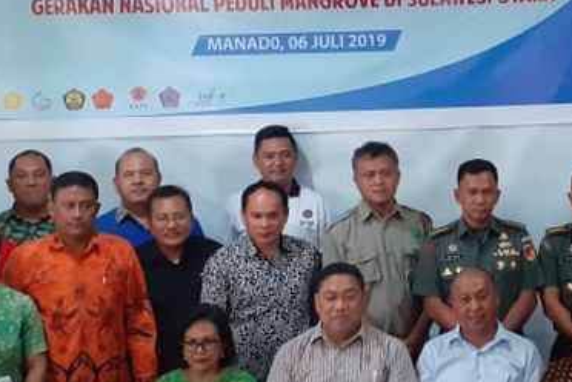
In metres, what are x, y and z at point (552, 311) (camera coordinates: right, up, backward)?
(1.00, -0.45, -4.07)

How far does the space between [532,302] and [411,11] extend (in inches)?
61.4

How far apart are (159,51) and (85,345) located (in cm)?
171

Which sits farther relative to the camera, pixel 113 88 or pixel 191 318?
pixel 113 88

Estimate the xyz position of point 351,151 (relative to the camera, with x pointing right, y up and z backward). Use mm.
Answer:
(302, 181, -5055)

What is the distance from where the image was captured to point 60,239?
12.9 ft

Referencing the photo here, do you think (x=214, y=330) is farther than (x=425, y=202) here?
No

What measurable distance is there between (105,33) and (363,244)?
64.8 inches

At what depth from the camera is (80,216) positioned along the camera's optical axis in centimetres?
386

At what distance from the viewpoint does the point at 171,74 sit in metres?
5.09

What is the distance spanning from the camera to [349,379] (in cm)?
368

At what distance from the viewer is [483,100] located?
4.98 metres

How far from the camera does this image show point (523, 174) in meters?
4.97

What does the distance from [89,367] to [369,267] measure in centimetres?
115

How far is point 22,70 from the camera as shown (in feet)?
16.8

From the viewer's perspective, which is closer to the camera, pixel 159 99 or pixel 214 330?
pixel 214 330

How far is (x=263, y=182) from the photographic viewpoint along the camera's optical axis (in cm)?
412

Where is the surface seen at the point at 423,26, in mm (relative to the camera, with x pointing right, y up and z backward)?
(629, 749, -4990)

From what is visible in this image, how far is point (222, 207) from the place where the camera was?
16.8ft

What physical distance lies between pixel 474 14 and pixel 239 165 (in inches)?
50.5

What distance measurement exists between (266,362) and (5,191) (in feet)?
5.95
